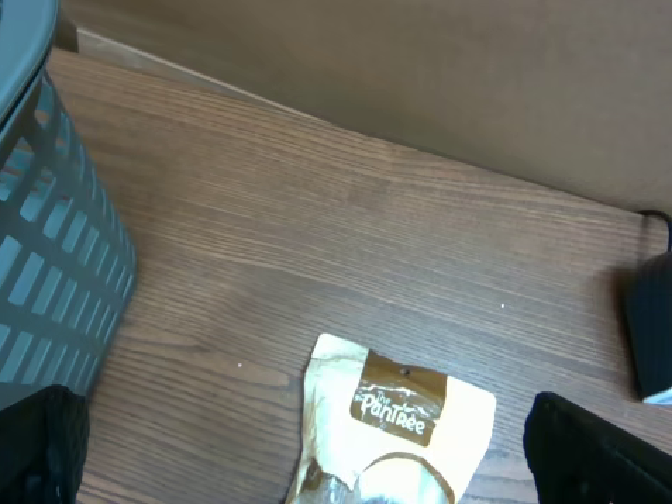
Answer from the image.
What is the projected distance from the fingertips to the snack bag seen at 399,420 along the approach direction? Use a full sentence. To be level with the snack bag seen at 399,420, the gripper must still advance 19.2 centimeters.
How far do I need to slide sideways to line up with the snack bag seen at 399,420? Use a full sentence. With respect to the gripper tips, the lateral displacement of the snack bag seen at 399,420 is 7.7 centimeters to the right.
